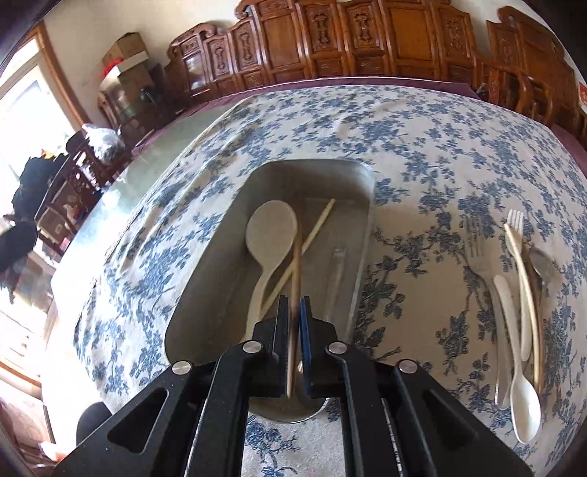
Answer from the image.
Depth comparison between the pale wooden spoon near 271,229 and the spot at pixel 327,394: which is farther? Format: JSON

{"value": "pale wooden spoon near 271,229"}

I'd like the distance from the camera to the metal tray near 361,183. Answer in centimetres. Format: JSON

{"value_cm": 19.8}

How far is the light chopstick near 315,229 from where the picture was taken? Answer in centimetres. Format: JSON

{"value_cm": 22.2}

Estimate the camera's range to the spot at pixel 190,300. Answer in centimetres. Format: JSON

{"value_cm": 16.1}

Could you figure out which of the metal fork near 481,264 and the spot at pixel 451,346 is farther away? Format: JSON

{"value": "metal fork near 481,264"}

Can you tell if the spot at pixel 433,184 is more than 10 cm away from the camera? Format: JSON

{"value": true}

Estimate depth: the spot at pixel 313,387. Answer in centimetres. Format: JSON

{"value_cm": 6.6}

From this vantage point, how far off is the spot at pixel 211,189? Answer in centimetres. Format: JSON

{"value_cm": 32.6}

